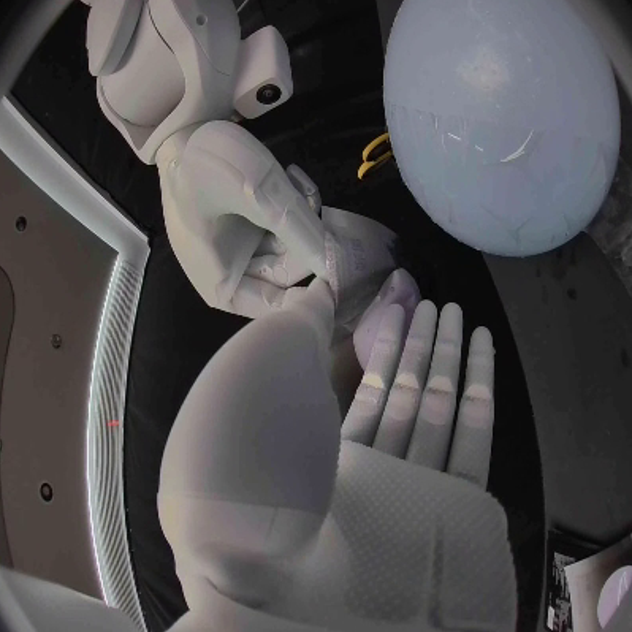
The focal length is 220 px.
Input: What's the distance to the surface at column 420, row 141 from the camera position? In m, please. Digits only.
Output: 0.100
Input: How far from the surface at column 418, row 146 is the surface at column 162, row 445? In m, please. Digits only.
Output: 1.196
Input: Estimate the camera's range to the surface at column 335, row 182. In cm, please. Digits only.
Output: 81.5
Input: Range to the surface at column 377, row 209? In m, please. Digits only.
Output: 0.698
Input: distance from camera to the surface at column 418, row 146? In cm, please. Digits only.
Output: 10.3
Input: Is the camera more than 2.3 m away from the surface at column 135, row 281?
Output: no
